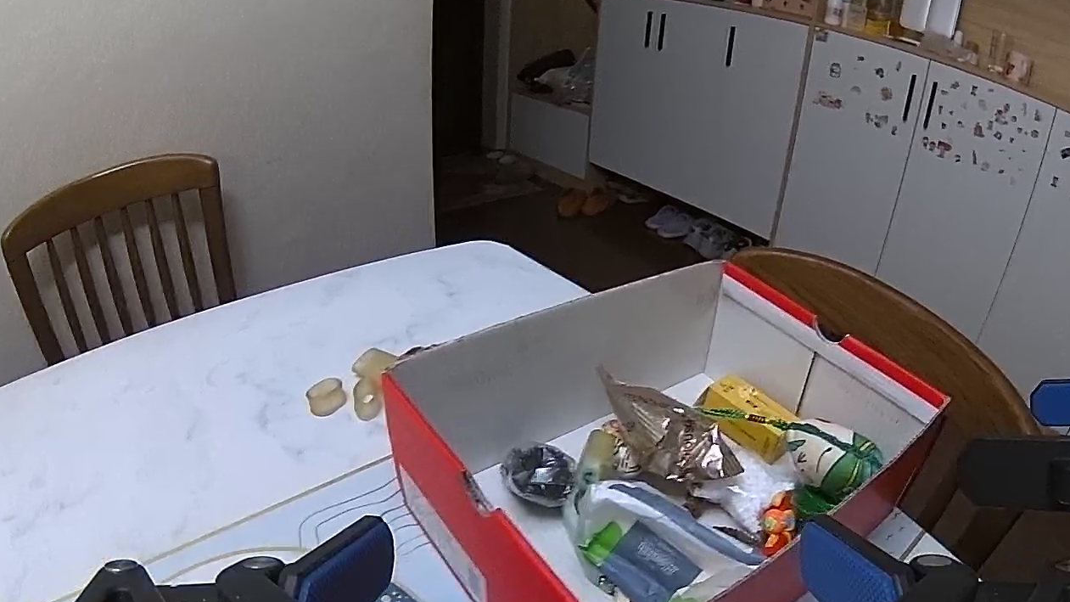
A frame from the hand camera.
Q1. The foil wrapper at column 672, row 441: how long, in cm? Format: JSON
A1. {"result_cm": 8.9}

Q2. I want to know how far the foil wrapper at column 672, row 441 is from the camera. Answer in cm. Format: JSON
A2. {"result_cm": 38.4}

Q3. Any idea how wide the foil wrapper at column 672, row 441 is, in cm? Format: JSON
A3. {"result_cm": 4.7}

